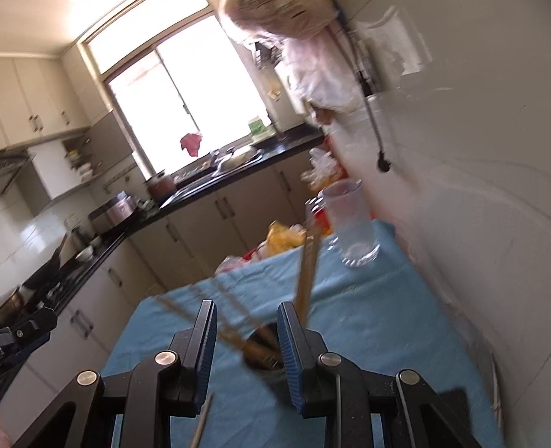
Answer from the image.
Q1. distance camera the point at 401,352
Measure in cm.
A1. 29.4

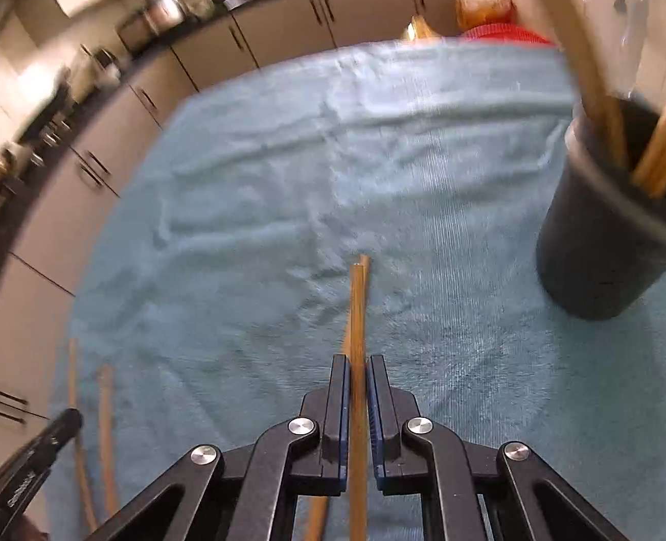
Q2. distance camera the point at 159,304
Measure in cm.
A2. 22.7

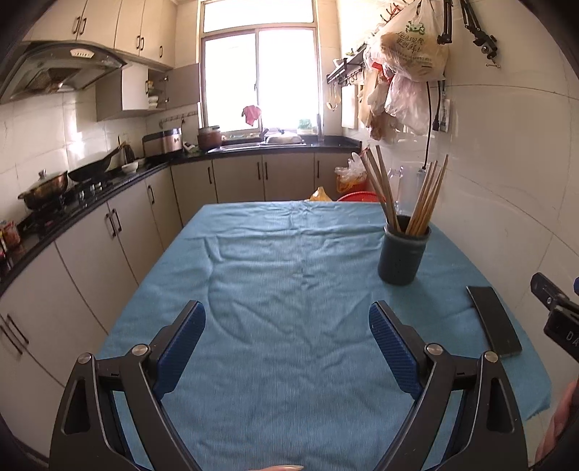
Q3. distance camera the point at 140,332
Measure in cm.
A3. 25.6

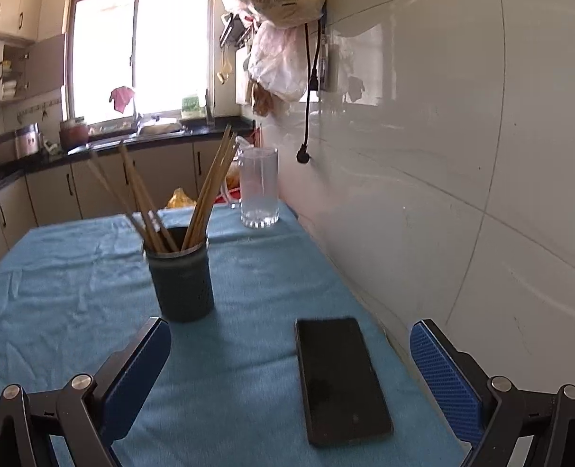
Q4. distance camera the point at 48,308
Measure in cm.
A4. 32.3

